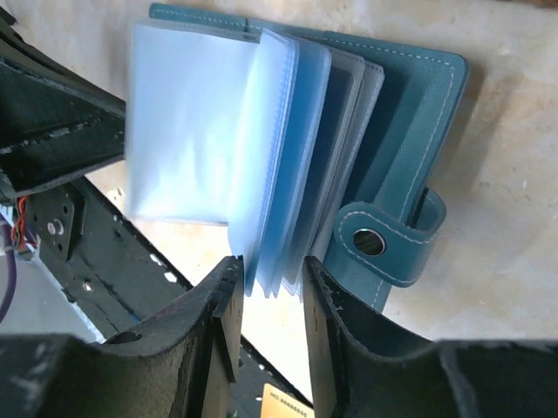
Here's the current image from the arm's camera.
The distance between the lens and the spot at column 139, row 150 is 18.0cm.
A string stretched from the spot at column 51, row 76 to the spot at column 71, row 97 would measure 1.3cm.
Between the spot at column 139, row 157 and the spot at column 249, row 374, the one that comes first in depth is the spot at column 139, row 157.
